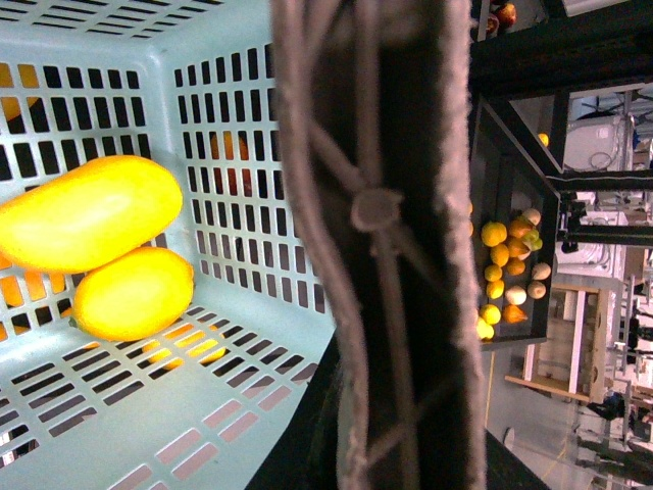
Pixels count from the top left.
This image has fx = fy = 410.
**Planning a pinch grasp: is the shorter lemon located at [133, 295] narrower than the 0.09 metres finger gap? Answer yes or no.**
Yes.

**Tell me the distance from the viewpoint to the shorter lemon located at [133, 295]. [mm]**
That's 278 millimetres.

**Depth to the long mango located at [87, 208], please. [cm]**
Approximately 23.8 centimetres.

